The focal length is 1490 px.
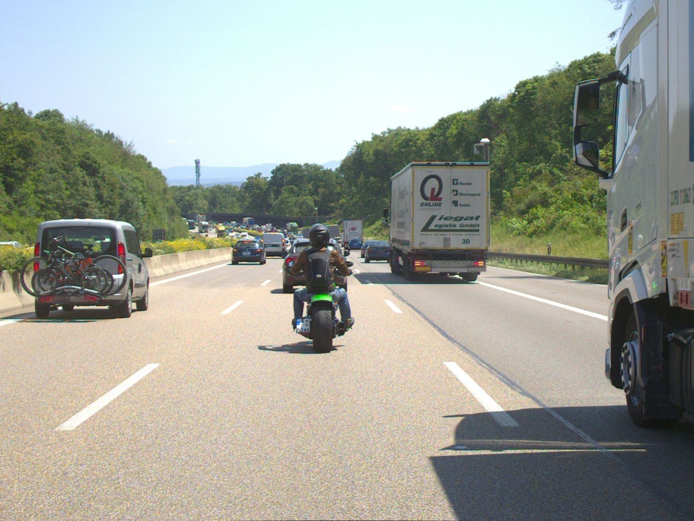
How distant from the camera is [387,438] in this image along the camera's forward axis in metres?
11.0

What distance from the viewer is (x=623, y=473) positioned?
30.8ft

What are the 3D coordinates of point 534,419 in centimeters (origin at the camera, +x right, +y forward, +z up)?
(153, 1211, -128)

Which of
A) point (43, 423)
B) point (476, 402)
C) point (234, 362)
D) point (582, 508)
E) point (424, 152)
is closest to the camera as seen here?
point (582, 508)

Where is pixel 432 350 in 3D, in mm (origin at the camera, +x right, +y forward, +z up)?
(1106, 19317, -1160)

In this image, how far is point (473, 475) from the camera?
9228 millimetres

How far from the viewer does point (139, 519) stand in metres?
7.82

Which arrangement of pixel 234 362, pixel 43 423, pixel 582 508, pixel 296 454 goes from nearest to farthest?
pixel 582 508, pixel 296 454, pixel 43 423, pixel 234 362

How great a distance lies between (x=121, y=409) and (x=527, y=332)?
37.1 feet

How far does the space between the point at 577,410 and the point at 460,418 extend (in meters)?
1.17

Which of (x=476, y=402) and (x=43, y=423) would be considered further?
(x=476, y=402)

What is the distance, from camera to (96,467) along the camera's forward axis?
9.61m

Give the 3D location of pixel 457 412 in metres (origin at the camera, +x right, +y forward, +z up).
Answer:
(0.94, 12.63, -1.28)

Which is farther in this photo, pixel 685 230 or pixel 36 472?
pixel 685 230

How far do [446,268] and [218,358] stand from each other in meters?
30.9

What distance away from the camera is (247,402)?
13102mm

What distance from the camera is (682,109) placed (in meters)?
10.2

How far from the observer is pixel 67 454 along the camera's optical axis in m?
10.2

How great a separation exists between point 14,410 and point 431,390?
4008mm

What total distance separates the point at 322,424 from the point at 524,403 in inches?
91.9

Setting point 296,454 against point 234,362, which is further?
point 234,362

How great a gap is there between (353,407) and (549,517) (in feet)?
16.4

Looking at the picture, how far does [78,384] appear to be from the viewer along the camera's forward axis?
1471 cm
